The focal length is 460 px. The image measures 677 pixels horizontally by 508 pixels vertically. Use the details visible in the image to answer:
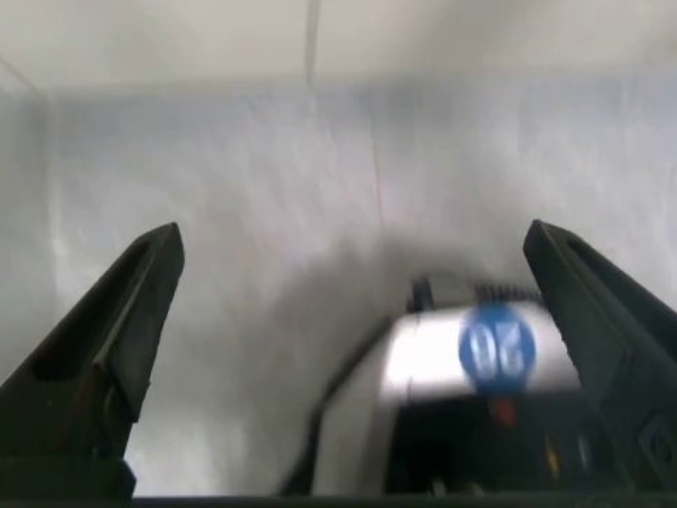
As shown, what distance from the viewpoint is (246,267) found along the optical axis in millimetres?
765

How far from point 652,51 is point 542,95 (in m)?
0.173

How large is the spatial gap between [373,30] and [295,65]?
0.117 metres

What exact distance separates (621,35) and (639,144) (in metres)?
0.310

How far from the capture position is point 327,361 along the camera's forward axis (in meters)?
0.769

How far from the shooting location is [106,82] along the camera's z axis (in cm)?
61.2

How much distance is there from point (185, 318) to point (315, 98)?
1.409 feet

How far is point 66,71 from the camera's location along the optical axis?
578 mm

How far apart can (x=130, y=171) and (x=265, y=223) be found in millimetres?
241

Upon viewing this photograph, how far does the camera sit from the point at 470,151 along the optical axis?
32.36 inches

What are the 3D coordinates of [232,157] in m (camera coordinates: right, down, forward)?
(-0.180, -0.162, 0.772)

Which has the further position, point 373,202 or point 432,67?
point 373,202

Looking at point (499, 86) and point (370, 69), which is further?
point (499, 86)

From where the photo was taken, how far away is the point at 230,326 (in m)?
0.754

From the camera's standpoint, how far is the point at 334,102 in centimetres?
79.2

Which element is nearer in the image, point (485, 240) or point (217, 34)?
point (217, 34)

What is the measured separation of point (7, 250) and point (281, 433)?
48.6 centimetres

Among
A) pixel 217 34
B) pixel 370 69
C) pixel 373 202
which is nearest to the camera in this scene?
pixel 217 34

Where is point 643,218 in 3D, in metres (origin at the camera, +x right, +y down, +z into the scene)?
(0.581, -0.068, 0.891)

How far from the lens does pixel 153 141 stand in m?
0.760

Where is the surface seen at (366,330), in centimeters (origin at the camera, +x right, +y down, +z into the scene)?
(4.5, 13.0, 78.1)

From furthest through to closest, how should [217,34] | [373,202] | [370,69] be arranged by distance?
[373,202] → [370,69] → [217,34]

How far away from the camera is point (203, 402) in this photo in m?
0.742
